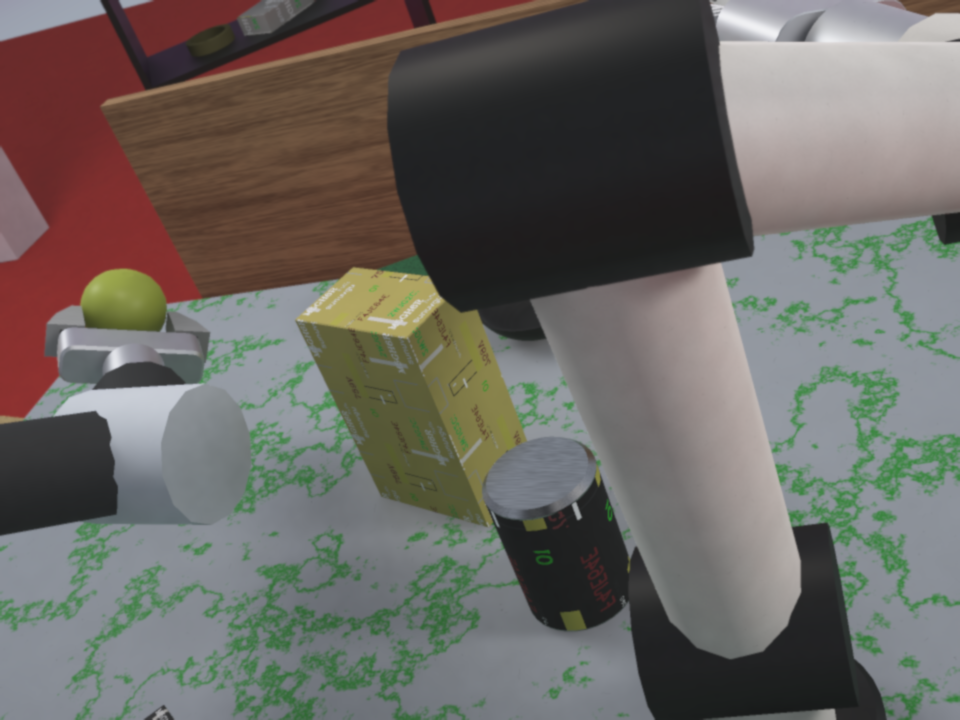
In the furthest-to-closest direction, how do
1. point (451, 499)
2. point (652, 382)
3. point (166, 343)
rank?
point (166, 343) > point (451, 499) > point (652, 382)

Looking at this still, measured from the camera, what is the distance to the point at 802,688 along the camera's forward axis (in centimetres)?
54.3

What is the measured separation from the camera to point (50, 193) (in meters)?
3.98

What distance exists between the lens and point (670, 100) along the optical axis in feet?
1.08

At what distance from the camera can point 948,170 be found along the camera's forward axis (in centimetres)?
43.6

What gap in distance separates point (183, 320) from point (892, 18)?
0.63 m

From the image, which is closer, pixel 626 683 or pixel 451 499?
pixel 626 683

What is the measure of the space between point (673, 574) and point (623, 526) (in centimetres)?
32.3

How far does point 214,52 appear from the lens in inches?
93.95

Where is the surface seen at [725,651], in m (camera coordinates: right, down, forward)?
(0.113, 0.134, 0.542)

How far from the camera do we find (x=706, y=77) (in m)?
0.33

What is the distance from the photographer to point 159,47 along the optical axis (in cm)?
509.9

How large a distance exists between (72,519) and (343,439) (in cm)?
28.6

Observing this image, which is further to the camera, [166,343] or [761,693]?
[166,343]

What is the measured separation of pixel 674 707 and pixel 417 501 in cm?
37.6

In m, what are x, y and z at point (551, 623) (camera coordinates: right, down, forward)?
(0.046, 0.171, 0.761)

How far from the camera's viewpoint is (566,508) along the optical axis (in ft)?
2.30

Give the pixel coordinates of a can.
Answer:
(559, 532)
